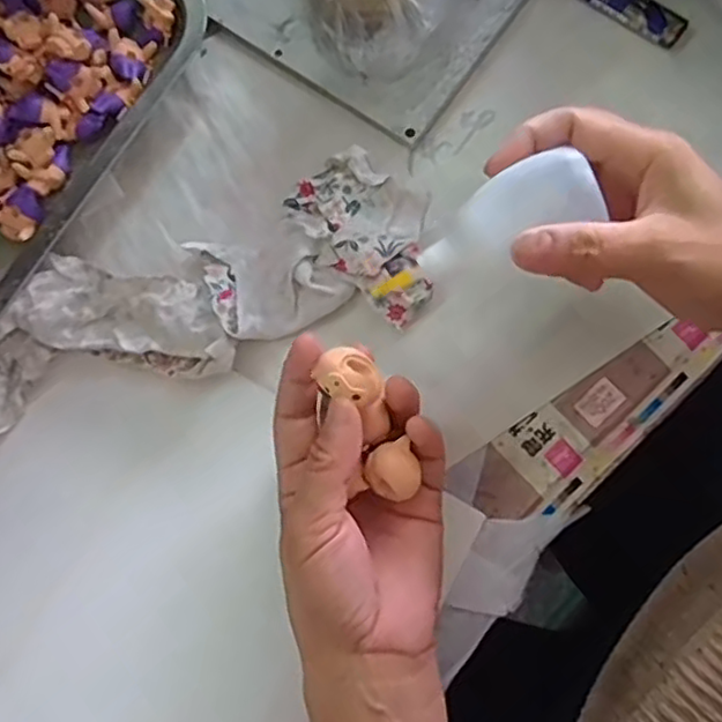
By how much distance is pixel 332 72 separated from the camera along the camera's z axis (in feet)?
1.348

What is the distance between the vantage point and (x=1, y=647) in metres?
0.396

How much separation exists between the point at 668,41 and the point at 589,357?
7.43 inches

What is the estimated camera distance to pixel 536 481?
37.6 centimetres

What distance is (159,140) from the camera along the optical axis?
0.428 m

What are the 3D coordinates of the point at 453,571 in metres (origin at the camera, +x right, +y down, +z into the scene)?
(0.047, 0.104, 0.372)

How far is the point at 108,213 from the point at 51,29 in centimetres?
10.4

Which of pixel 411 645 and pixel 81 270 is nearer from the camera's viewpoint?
pixel 411 645

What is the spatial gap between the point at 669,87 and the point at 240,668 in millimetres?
395

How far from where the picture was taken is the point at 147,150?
0.427 meters

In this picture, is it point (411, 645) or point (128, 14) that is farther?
point (128, 14)

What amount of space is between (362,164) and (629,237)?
0.170 m

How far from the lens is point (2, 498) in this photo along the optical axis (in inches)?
15.83

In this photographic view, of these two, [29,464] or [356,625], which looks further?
[29,464]

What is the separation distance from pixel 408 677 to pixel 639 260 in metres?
0.197

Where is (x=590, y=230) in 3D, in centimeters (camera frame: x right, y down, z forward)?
(9.2, -5.3, 28.0)

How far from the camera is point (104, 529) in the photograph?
0.403m

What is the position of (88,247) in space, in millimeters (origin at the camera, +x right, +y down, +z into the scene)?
(-156, -67, 417)

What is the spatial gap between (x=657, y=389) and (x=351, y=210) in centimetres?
19.1

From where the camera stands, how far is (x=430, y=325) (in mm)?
392

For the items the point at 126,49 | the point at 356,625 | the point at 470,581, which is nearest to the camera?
the point at 356,625

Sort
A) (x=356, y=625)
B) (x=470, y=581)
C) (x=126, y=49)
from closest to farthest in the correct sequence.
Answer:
1. (x=356, y=625)
2. (x=470, y=581)
3. (x=126, y=49)

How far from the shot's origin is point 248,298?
0.391 metres
